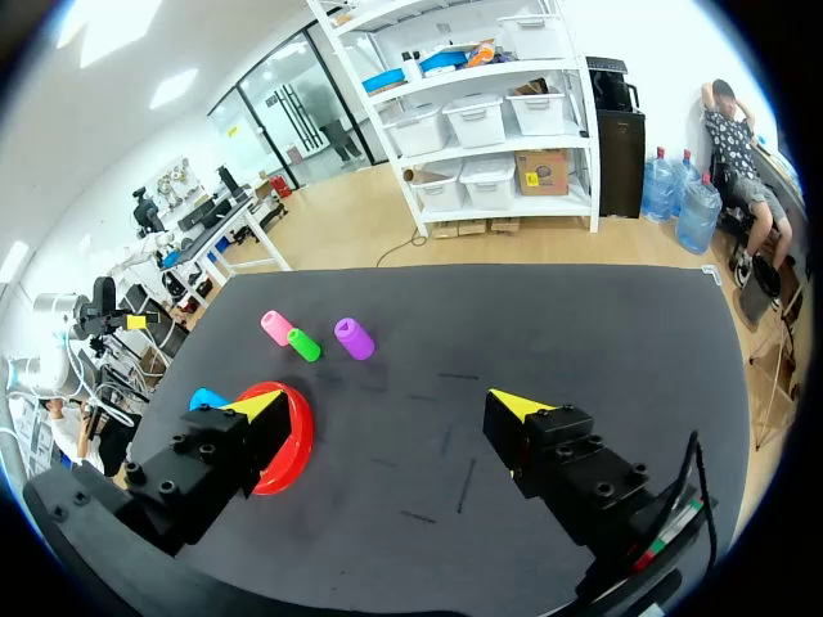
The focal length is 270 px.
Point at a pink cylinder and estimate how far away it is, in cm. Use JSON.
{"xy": [273, 321], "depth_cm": 41.2}
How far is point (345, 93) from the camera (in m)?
2.56
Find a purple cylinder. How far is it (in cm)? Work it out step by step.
Location: (350, 333)
Endpoints: (340, 322), (369, 356)
Span in the image = √((369 - 340)² + (356 - 322)²) = 45 px
Actual span ≈ 6.0 cm
Distance from the camera = focal length · actual span / span in the image = 270 · 6.0 / 45 = 36.0 cm
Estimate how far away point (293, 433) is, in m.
0.29
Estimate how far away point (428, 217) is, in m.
1.62
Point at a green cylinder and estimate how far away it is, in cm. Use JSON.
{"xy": [304, 346], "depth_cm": 37.1}
